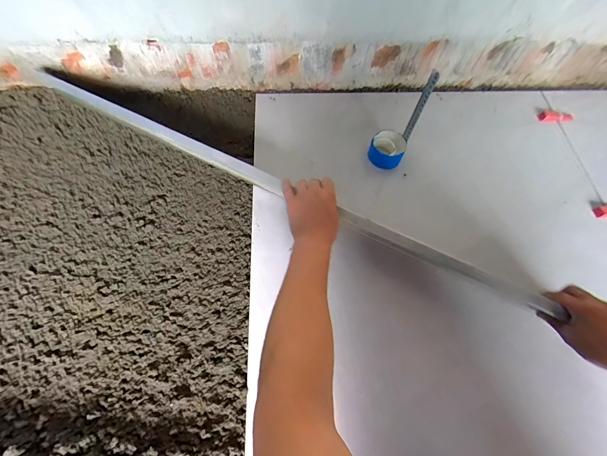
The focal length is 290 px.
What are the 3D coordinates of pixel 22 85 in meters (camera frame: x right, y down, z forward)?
(-0.674, -0.340, 0.702)

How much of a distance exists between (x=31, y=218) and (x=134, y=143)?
0.810ft

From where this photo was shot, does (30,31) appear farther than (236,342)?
Yes

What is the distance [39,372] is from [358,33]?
2.766ft

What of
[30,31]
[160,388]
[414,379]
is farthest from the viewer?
[30,31]

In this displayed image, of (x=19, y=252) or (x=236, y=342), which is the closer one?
(x=236, y=342)

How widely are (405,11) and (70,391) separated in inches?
34.66

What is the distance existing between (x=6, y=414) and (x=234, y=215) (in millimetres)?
459

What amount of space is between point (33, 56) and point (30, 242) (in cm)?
41.0

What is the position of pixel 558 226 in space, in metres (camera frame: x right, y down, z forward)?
(0.586, -0.003, 0.671)

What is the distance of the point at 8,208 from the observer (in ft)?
1.931

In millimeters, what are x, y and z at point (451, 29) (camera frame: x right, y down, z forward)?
(302, -404, 597)

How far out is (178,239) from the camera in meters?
0.568

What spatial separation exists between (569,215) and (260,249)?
2.181 feet

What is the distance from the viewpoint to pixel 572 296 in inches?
17.73

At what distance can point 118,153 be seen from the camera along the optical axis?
2.132ft

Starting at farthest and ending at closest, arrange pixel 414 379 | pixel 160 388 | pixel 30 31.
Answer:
pixel 30 31 → pixel 414 379 → pixel 160 388

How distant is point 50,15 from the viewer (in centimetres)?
54.0

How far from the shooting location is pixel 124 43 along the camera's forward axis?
0.612 metres

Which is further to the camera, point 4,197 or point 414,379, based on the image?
point 4,197

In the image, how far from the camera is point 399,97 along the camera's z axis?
0.713m

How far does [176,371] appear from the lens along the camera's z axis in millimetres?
472

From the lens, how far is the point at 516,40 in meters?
0.623
